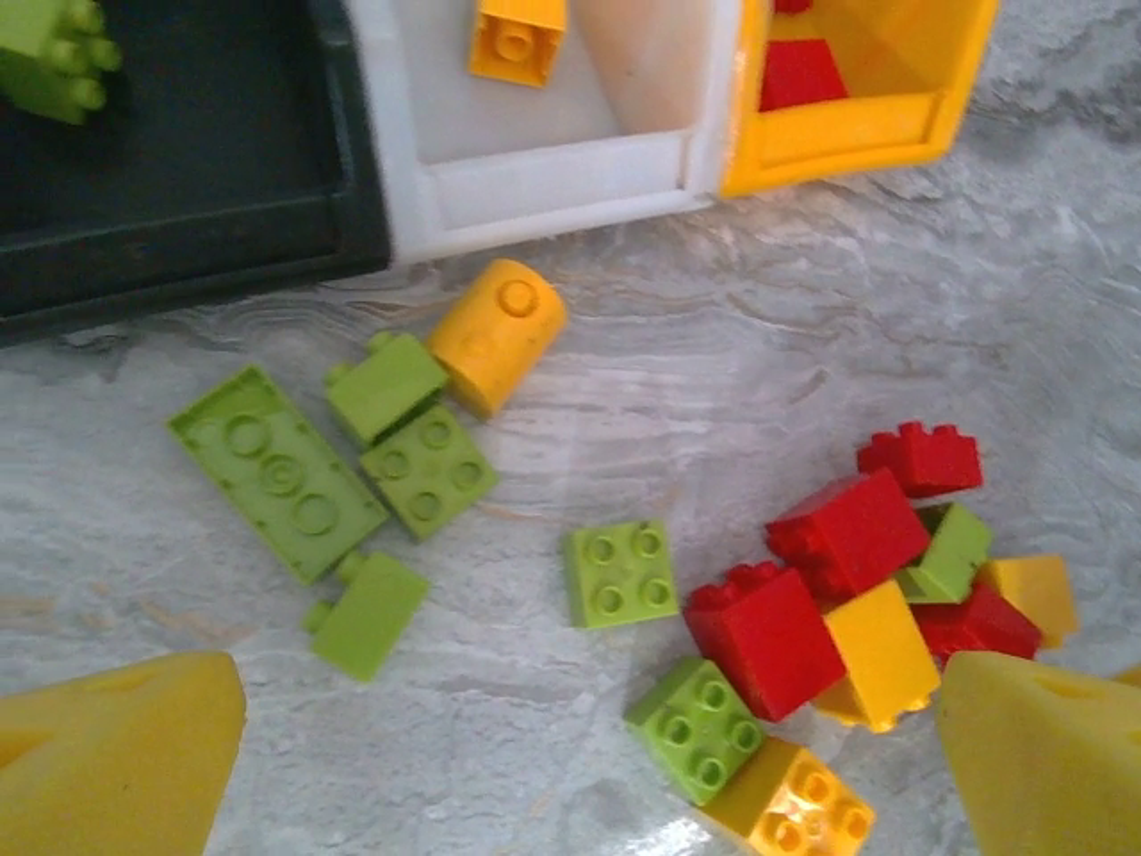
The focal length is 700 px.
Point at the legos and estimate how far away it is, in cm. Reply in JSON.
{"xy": [847, 532], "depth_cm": 23.8}
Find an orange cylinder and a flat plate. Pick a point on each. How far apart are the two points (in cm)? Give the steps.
Orange cylinder: pixel (496, 334), depth ≈ 22.2 cm
Flat plate: pixel (277, 473), depth ≈ 21.3 cm
Offset across the image ≈ 7.9 cm
Depth offset = 22.2 − 21.3 = 0.9 cm
Distance = √(offset across the image² + depth offset²) = √(7.9² + 0.9²) = 8.0 cm
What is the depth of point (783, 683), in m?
0.218
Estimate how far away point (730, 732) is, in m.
0.219
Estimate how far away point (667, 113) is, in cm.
25.8
